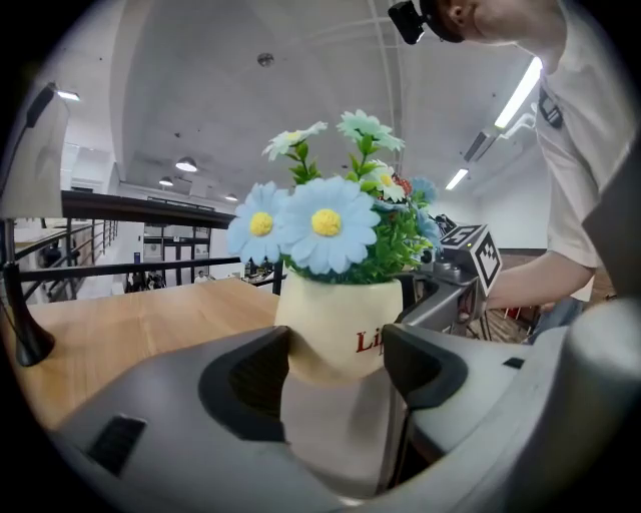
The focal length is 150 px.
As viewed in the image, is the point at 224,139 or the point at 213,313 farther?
the point at 224,139

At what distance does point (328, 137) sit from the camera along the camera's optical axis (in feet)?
10.354

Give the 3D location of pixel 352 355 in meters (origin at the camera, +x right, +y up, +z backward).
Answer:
(0.018, -0.079, -0.104)

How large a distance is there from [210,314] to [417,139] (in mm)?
4038

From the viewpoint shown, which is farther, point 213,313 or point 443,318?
point 213,313

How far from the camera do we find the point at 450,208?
393.5 cm

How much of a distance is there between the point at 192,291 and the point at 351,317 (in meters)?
0.520

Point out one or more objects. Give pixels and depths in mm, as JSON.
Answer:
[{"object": "pot", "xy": [340, 332], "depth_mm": 102}]

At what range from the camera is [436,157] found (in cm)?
286.3

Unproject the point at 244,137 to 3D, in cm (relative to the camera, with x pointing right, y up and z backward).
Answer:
(-222.9, 306.9, -311.3)

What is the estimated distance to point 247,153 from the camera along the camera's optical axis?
152.68 inches

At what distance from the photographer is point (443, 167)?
3.135 metres

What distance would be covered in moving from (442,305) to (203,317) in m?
0.435

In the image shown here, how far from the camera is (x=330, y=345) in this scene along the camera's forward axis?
0.102 meters

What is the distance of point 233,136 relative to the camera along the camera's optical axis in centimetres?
300.9

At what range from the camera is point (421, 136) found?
238.0 centimetres

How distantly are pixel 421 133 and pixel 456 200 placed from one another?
2787 mm

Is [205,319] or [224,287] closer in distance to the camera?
[205,319]
